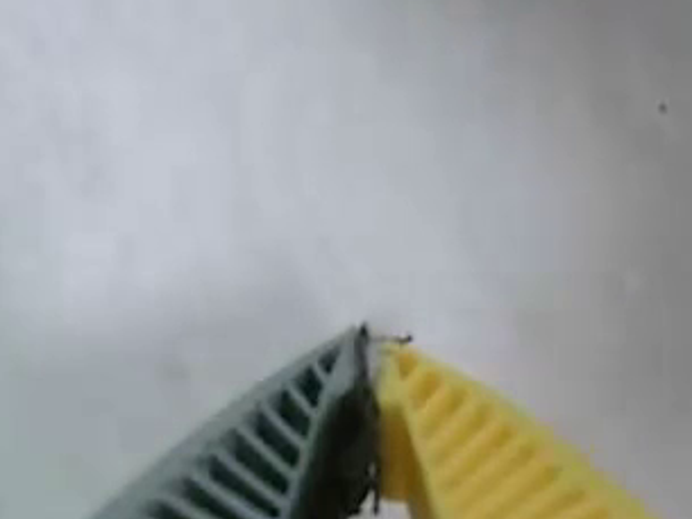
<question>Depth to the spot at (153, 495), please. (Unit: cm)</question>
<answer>10.1</answer>
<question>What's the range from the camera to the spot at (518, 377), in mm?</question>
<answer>131</answer>
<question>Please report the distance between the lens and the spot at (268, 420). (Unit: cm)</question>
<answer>11.2</answer>
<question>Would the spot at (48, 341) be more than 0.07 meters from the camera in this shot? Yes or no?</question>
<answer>Yes</answer>
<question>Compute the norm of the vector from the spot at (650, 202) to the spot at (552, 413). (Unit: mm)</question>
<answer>30</answer>
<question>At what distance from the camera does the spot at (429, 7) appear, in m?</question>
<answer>0.134</answer>
